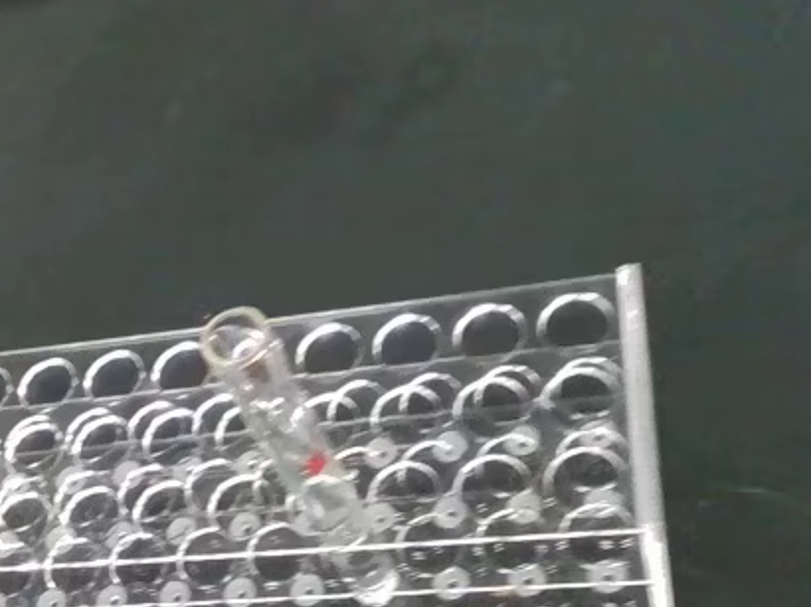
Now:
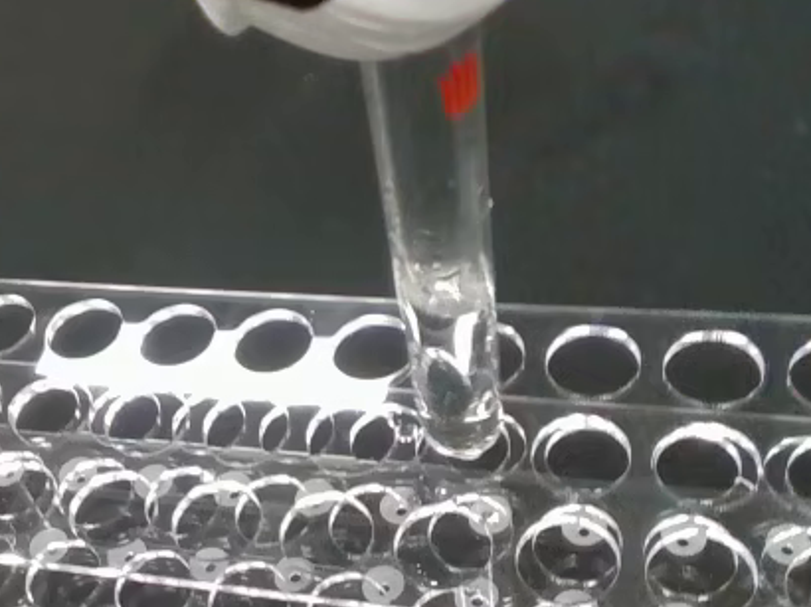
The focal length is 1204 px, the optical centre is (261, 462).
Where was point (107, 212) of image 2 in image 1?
[52, 256]
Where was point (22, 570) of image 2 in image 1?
[40, 572]
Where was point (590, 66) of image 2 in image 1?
[417, 53]
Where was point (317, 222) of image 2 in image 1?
[219, 233]
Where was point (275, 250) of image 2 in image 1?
[190, 264]
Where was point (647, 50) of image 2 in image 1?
[461, 30]
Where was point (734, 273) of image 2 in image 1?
[546, 218]
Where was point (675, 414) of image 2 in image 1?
[476, 368]
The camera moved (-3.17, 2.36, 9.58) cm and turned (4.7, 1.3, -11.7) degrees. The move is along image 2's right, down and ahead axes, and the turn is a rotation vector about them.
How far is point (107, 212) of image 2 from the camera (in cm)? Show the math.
Match in image 1: (52, 256)
Lens distortion: small
With the camera's turn undone = (52, 256) rotated by (-4.7, -1.3, 11.7) degrees = (62, 315)
Shift in y = 315 - 212 = 103 px
Pixels from centre = 315 - 462 = -147 px
Depth = (focal length × move down - pixels from centre × move ahead) / shift = (1204 × 2.36 - (-147) × 9.58) / 103 = (2841.44 - (-1408.26)) / 103 = 4249.7 / 103 = 41.3 cm
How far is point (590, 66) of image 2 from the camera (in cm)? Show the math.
Match in image 1: (417, 53)
Lens distortion: small
With the camera's turn undone = (417, 53) rotated by (-4.7, -1.3, 11.7) degrees = (454, 197)
Shift in x = 454 - 590 = -136 px
Pixels from centre = 454 - 261 = 193 px
Depth = (focal length × move right - pixels from centre × move ahead) / shift = (1204 × (-3.17) - 193 × 9.58) / (-136) = (-3816.68 - 1848.94) / (-136) = -5665.62 / (-136) = 41.7 cm
